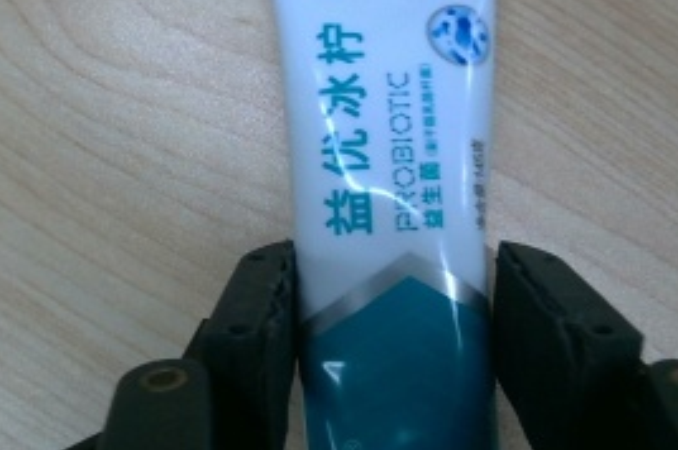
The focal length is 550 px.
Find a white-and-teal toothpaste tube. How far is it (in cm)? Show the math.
Pixel: (383, 8)
Edge pixels: (297, 250), (484, 250)
Size in pixels = 484 - 297 = 187 px
Physical size ≈ 2.8 cm
Depth = focal length · physical size / size in pixels = 550 · 2.8 / 187 = 8.2 cm
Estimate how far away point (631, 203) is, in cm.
11.3
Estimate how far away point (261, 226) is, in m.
0.112
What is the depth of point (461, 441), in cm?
7.8
